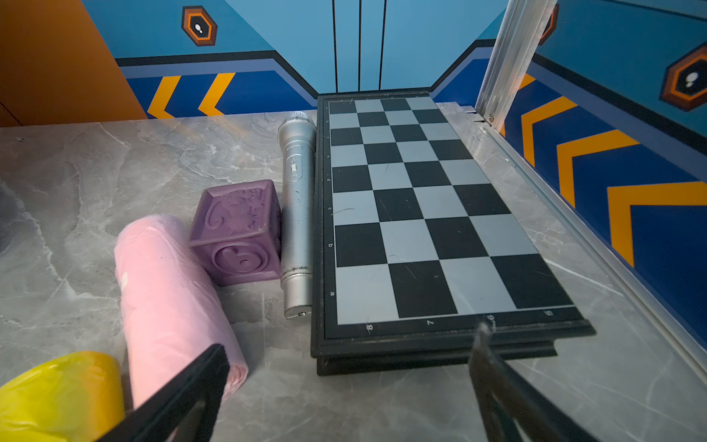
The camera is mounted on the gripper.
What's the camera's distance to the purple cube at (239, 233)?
17.1 centimetres
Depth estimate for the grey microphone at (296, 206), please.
21.5 centimetres
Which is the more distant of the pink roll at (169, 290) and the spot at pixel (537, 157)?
the spot at pixel (537, 157)
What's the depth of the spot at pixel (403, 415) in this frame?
14.5 centimetres
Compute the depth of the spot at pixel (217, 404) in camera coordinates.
9.0 centimetres
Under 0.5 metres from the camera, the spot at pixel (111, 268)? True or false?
true
